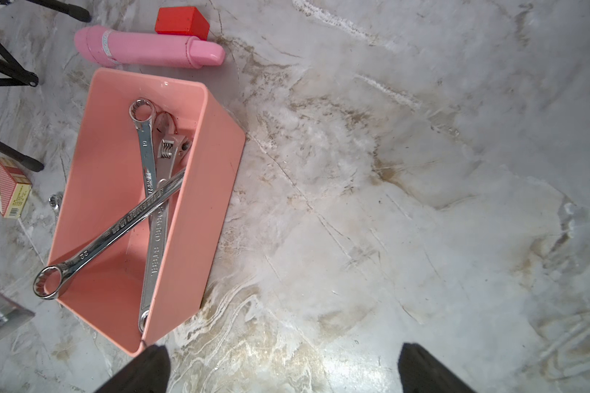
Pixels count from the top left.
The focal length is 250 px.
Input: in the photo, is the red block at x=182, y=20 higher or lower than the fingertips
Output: higher
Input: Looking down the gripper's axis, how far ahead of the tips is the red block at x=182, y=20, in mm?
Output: about 293 millimetres
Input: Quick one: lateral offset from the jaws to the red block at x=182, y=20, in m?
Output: 0.125 metres left
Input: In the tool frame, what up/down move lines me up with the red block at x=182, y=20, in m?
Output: 0.153 metres up
